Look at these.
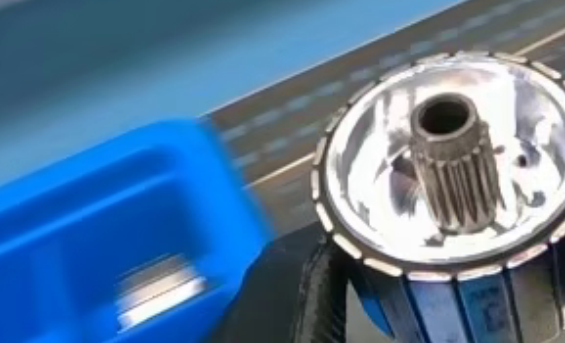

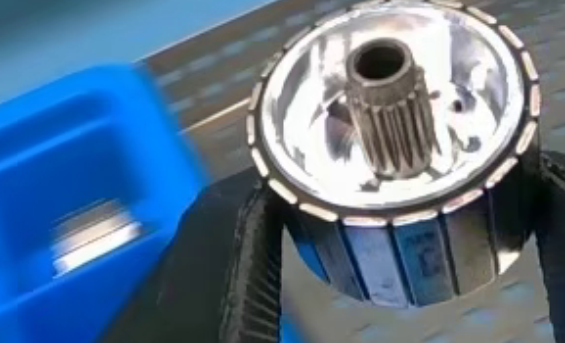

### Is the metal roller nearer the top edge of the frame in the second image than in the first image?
yes

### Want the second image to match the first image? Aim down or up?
up

